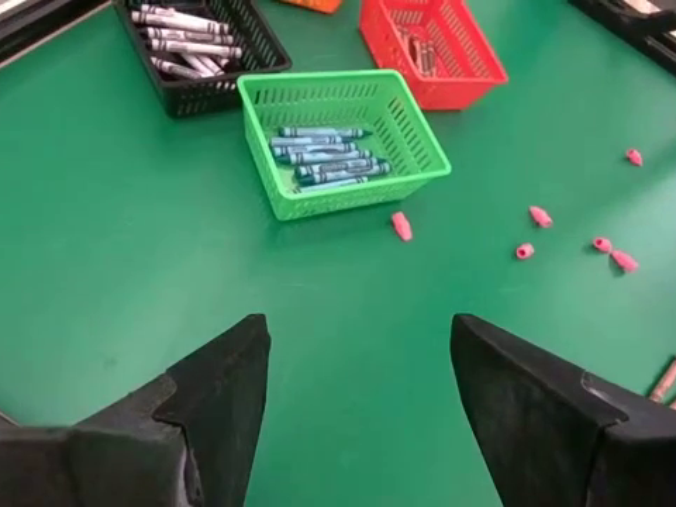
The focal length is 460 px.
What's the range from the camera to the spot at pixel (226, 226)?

14.0 inches

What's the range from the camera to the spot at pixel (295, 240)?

14.7 inches

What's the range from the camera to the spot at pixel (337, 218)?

15.6 inches

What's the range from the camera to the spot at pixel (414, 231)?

16.5 inches

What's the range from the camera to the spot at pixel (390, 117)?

16.9 inches

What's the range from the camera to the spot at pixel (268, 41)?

15.4 inches

